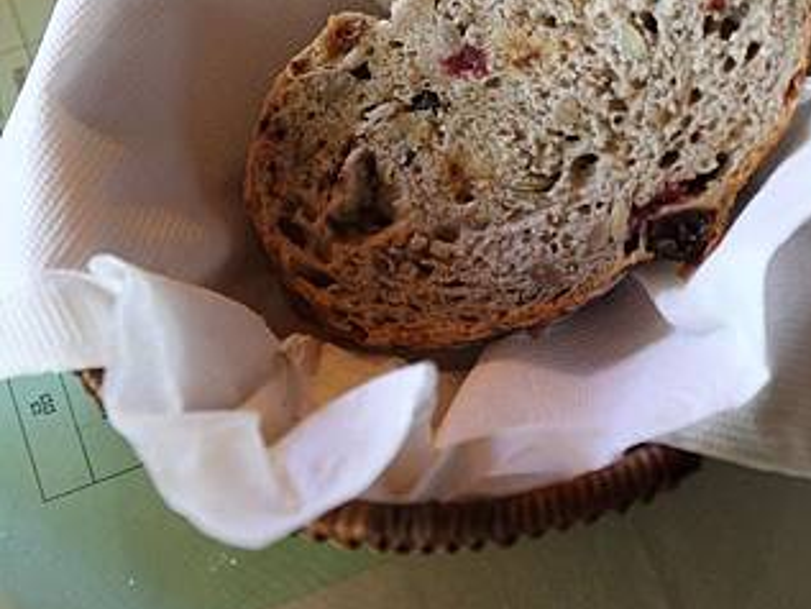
Input: the bread slice at (543, 93) or the wicker basket at (492, 513) nearer to camera
Tell me briefly.
Output: That's the wicker basket.
